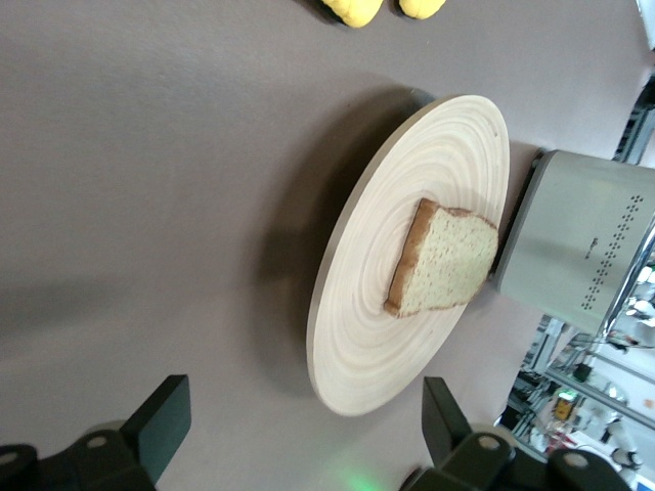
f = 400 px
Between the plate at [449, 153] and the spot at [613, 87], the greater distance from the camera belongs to the spot at [613, 87].
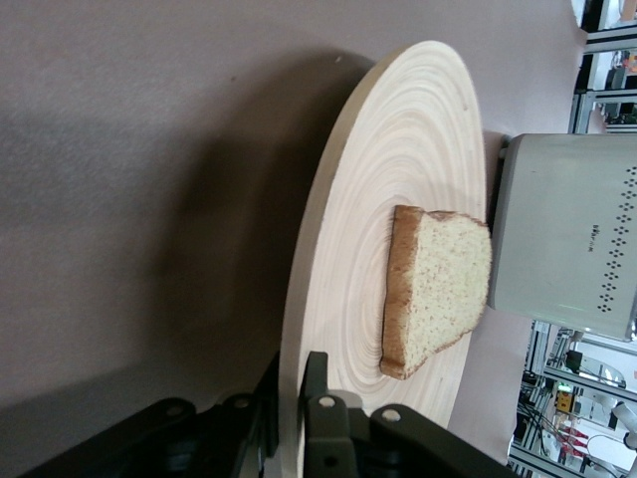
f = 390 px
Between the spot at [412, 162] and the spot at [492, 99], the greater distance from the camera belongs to the spot at [492, 99].
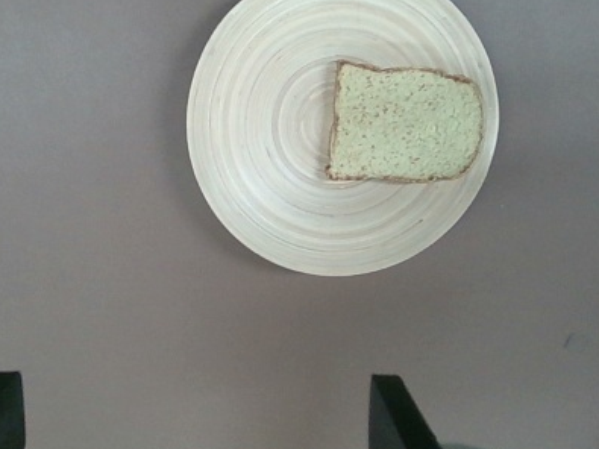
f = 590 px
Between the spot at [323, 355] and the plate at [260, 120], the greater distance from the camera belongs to the spot at [323, 355].
